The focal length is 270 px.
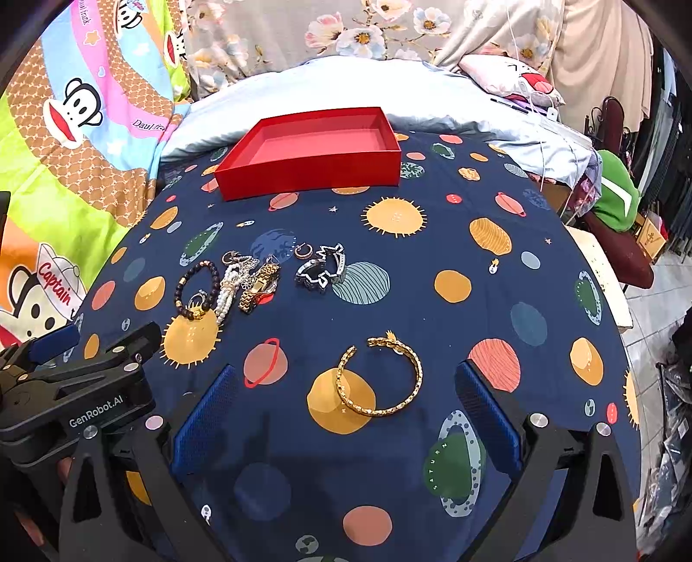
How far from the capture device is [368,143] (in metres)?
0.41

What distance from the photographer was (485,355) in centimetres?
18.1

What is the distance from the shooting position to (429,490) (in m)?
0.13

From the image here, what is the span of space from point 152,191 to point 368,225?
48.8 centimetres

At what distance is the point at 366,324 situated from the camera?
0.21m

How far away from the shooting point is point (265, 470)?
0.465ft

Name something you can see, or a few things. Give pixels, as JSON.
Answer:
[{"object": "red box", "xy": [312, 151]}, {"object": "gold bangle", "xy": [381, 376]}]

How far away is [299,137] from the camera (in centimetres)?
45.5

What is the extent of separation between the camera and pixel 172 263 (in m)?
0.27

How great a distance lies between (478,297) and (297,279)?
15.7 centimetres

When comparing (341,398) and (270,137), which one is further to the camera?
(270,137)

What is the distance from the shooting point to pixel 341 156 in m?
0.29

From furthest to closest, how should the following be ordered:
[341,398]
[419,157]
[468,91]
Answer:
[468,91] > [419,157] > [341,398]

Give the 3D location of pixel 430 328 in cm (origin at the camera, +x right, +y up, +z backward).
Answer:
(6.4, -2.9, -20.0)

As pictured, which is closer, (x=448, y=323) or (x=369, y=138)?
(x=448, y=323)

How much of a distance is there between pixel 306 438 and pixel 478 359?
13.5cm

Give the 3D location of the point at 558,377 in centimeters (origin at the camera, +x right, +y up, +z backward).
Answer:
(17.2, -7.1, -16.0)

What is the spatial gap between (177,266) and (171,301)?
5.2 centimetres
